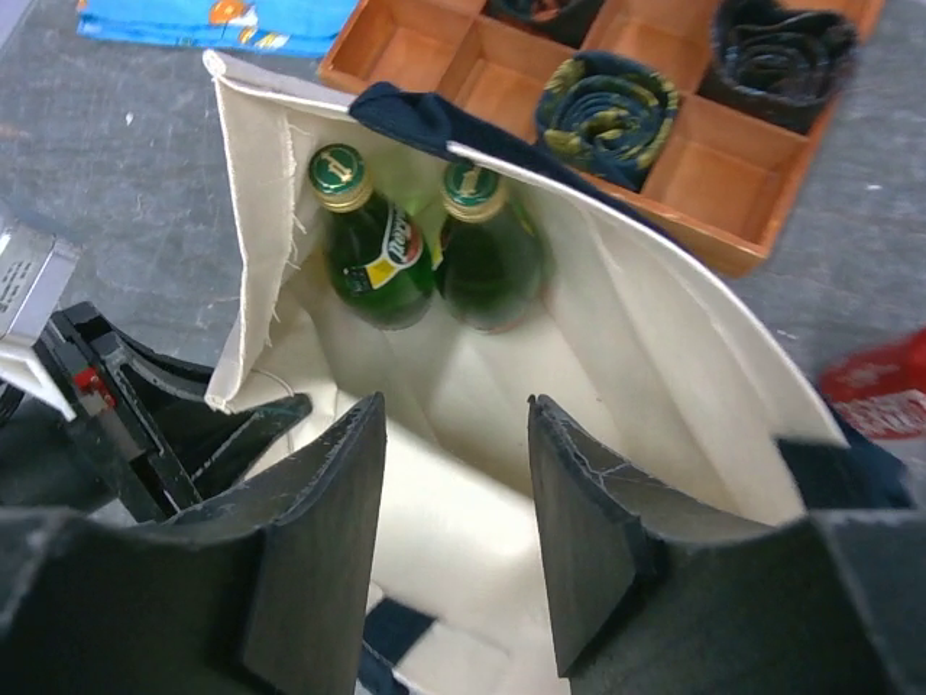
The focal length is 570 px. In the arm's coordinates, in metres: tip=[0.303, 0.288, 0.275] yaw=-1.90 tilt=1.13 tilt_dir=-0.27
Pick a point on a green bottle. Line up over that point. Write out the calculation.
Green bottle: at (378, 257)
Going straight down, the gripper lands at: (496, 460)
Offset right in the image ≈ -0.055 m
Offset up in the image ≈ 0.097 m
Image right, in the arm's axes = (cos(yaw), sin(yaw)) = (cos(-1.90), sin(-1.90)) = (-0.323, -0.946)
Image up, in the arm's axes = (-sin(yaw), cos(yaw)) = (0.946, -0.323)
Move = offset right * image right + offset up * image up = -0.055 * (-0.323, -0.946) + 0.097 * (0.946, -0.323) = (0.110, 0.021) m
Goal = tip + move = (0.303, 0.288) + (0.110, 0.021) = (0.413, 0.309) m
Length of the move = sqrt(0.110^2 + 0.021^2) = 0.112 m
Lined up before the move (within 0.02 m)? 0.112 >= 0.02, so no
